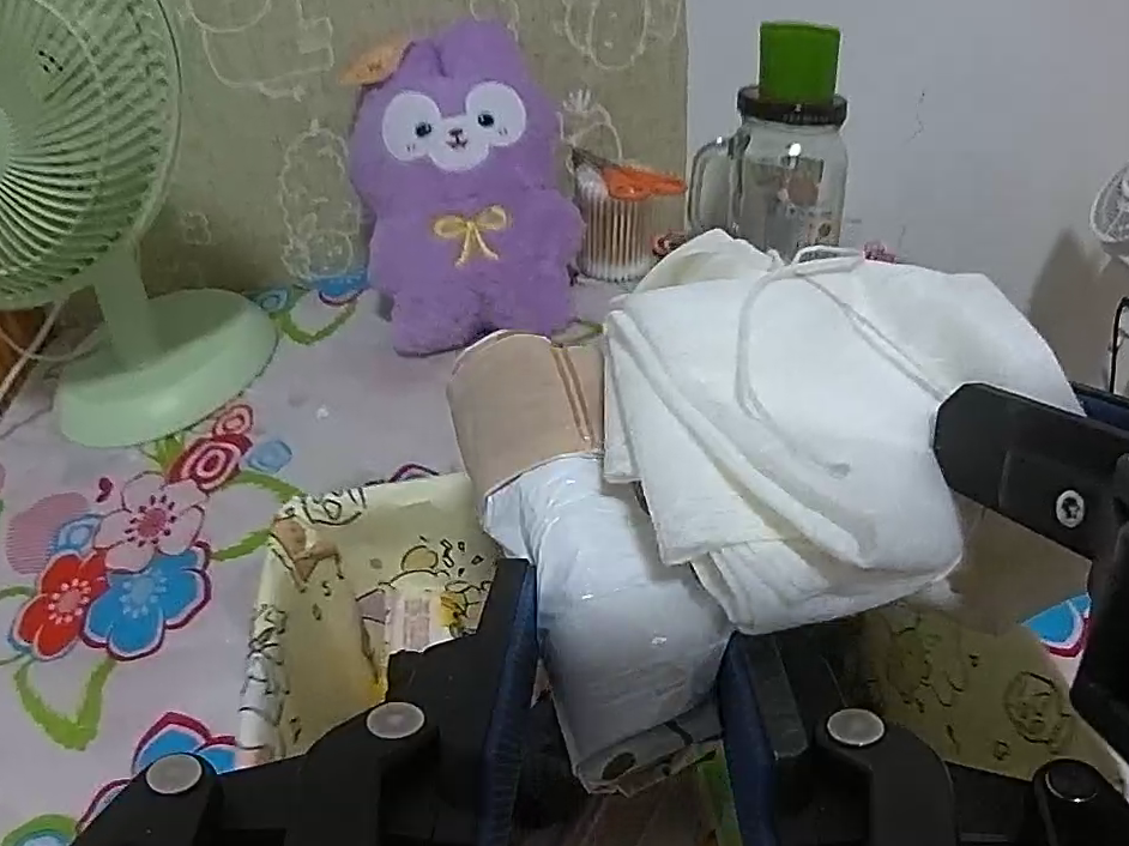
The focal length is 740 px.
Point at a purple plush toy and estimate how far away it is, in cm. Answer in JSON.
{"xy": [452, 143], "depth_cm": 42.4}
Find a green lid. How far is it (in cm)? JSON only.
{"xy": [798, 52], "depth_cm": 40.9}
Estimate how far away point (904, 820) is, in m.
0.060
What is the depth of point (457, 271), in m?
0.428
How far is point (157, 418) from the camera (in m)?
0.384
